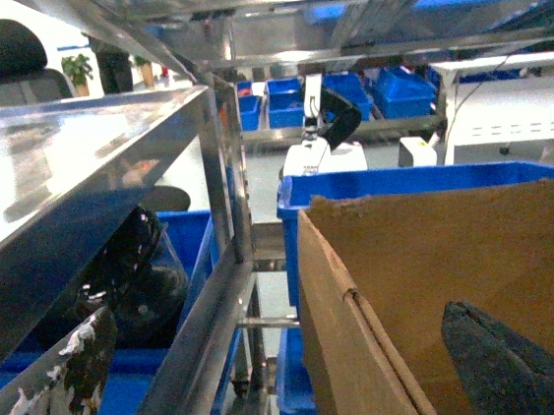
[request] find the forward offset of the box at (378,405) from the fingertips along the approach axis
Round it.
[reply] About 3 centimetres
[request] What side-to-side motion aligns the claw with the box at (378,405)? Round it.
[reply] 5 centimetres right
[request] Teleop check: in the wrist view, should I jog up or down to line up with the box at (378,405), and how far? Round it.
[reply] 8 centimetres down
